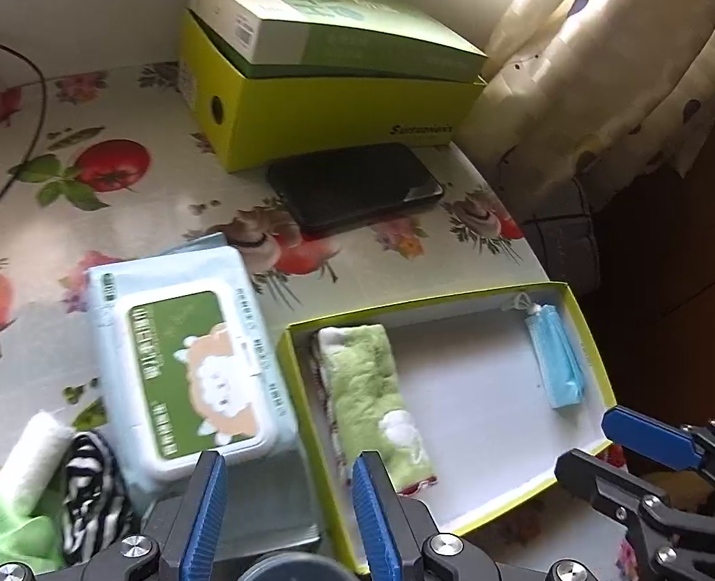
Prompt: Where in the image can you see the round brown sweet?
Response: This photo doesn't show any round brown sweet.

Prompt: Find a folded green towel and give the pixel.
Response: <376, 400>

Prompt: shallow yellow-rimmed box visible? True or false?
Response: True

Prompt: Where in the image can you see a black case?
Response: <355, 187>

Prompt: Could you estimate how far the blue face mask is from the camera? No need to be exact.
Response: 13 in

Prompt: How far does the surface at <160, 98> sit from the surface at <203, 342>? No need to be exact.
Response: 12 in

